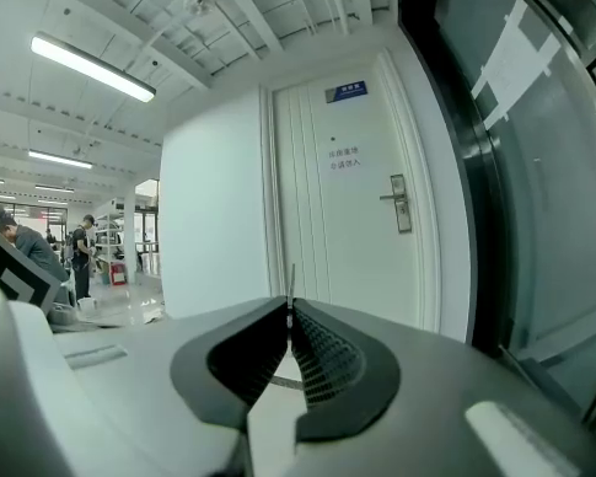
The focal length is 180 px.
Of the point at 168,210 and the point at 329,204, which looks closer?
the point at 329,204

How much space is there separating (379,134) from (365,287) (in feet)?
3.087

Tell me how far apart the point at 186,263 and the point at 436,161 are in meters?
2.138

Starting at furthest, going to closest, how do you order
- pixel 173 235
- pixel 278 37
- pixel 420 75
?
1. pixel 173 235
2. pixel 278 37
3. pixel 420 75

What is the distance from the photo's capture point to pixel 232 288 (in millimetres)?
1435

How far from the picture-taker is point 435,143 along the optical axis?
2.710 feet

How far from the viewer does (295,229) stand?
1236 millimetres

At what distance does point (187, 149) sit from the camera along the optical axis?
1.587 meters

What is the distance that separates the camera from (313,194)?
1.169 m

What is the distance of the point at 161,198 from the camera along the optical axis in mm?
1788

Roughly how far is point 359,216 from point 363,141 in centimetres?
47.2

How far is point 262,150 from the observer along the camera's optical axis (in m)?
1.235

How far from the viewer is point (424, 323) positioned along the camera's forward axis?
94.8 cm

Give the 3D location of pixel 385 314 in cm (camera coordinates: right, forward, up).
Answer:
(52.5, 106.1, -47.3)

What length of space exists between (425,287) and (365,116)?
3.613 feet

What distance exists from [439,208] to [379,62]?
1064 mm

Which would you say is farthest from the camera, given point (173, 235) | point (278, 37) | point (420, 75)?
point (173, 235)

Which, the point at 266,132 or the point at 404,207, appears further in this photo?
the point at 266,132

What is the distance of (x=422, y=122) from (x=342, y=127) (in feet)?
1.646

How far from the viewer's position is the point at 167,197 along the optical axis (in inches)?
68.46

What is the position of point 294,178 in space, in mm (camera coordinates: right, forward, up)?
(-26, 1210, 402)

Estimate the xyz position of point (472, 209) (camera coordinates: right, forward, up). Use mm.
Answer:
(911, 749, 117)

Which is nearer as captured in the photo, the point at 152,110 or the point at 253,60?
the point at 253,60
